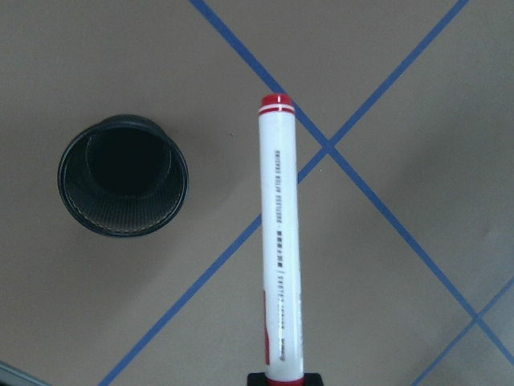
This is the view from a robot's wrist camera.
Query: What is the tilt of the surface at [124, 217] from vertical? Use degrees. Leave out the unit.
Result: 0
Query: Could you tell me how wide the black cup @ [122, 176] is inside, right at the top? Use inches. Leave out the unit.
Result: 3.3
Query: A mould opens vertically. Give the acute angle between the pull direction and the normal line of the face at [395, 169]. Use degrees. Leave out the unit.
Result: 0
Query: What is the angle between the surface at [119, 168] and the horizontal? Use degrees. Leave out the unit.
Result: 3
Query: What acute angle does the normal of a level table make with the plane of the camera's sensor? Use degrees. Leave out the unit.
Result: 66
